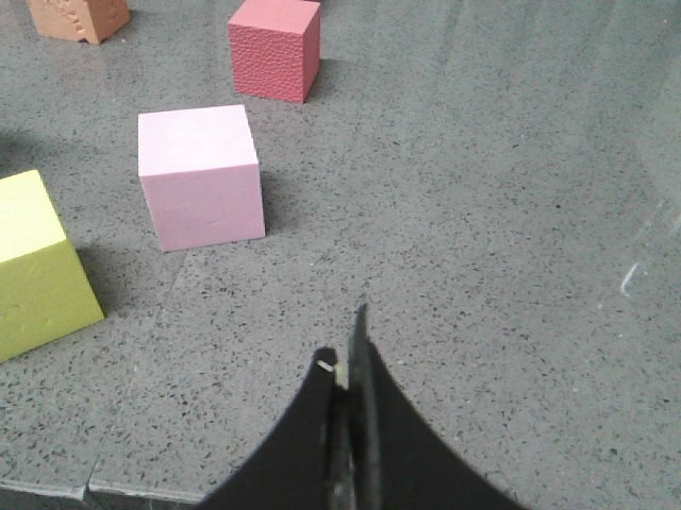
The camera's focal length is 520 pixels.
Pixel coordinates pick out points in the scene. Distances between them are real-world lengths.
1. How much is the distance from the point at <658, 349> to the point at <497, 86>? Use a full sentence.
The 3D distance between the point at <658, 349> and the point at <497, 86> comes to 27.9 cm.
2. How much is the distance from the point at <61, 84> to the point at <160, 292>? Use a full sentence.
The 3D distance between the point at <61, 84> and the point at <160, 292> comes to 25.6 cm.
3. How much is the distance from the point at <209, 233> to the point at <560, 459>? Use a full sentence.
The 3D distance between the point at <209, 233> and the point at <560, 459> comes to 22.1 cm.
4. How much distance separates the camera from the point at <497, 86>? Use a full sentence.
The point at <497, 86> has a depth from the camera of 47.9 cm.
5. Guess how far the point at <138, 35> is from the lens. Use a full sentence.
The point at <138, 35> sits 51.3 cm from the camera.
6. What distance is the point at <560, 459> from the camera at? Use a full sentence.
The distance from the camera to the point at <560, 459> is 24.2 cm.
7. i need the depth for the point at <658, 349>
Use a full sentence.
From where the picture was taken, the point at <658, 349> is about 28.7 cm away.
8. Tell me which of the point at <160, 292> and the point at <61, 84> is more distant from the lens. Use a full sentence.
When the point at <160, 292> and the point at <61, 84> are compared by camera distance, the farther is the point at <61, 84>.
